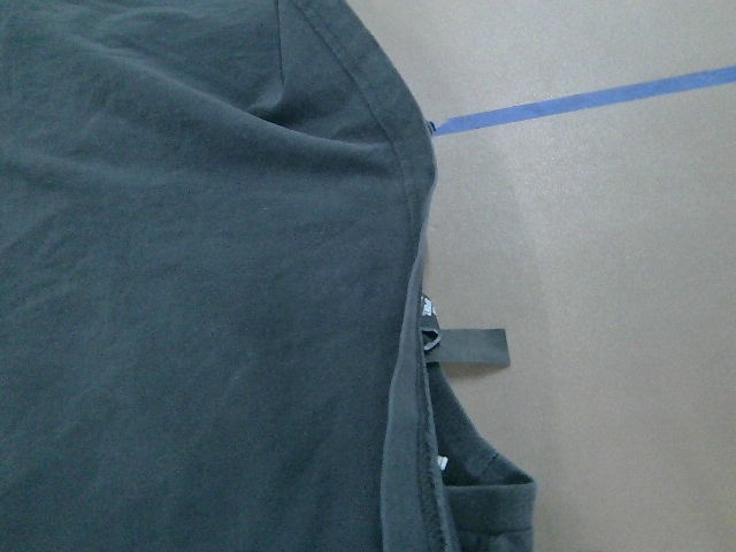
**Question:** Measure how much further back the spot at <600, 56> is relative to the spot at <382, 465>.
A. 7.6 cm B. 3.5 cm C. 1.6 cm
**Answer:** A. 7.6 cm

**Question:** Depth to the spot at <223, 482>, please.
A. 95.2 cm B. 10.8 cm C. 46.1 cm D. 22.3 cm
**Answer:** D. 22.3 cm

**Question:** What distance is there between the spot at <223, 482> and the spot at <507, 347>?
A. 21.1 cm B. 13.3 cm
**Answer:** B. 13.3 cm

**Question:** In this picture, how far from the camera is the spot at <188, 491>?
A. 22.3 cm B. 99.6 cm C. 210.3 cm D. 47.2 cm
**Answer:** A. 22.3 cm

**Question:** How far does the camera sit from the spot at <528, 47>?
A. 15.3 cm B. 7.7 cm C. 30.2 cm
**Answer:** C. 30.2 cm

